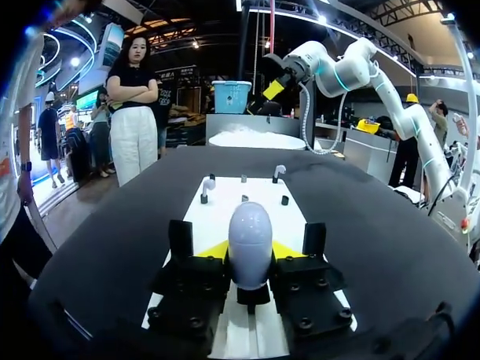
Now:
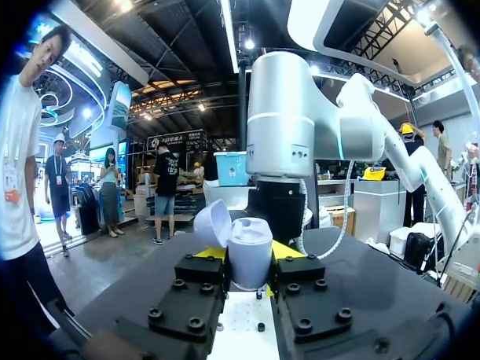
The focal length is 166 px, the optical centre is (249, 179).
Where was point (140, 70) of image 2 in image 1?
[134, 10]
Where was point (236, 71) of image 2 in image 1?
[239, 9]
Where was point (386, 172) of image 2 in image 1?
[380, 128]
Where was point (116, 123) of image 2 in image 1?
[108, 63]
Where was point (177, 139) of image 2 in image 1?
[168, 75]
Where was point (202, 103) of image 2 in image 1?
[196, 40]
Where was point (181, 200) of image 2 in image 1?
[173, 132]
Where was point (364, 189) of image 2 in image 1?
[356, 138]
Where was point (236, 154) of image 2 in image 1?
[235, 83]
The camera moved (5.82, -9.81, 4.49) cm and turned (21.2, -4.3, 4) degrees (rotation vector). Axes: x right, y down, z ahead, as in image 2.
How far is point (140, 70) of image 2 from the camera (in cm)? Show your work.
Match in image 1: (134, 10)
Lens distortion: too large to triangulate
Depth by eye: about 269.9 cm
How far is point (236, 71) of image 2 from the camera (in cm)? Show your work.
Match in image 1: (239, 9)
Lens distortion: too large to triangulate
Depth by eye: about 291.7 cm
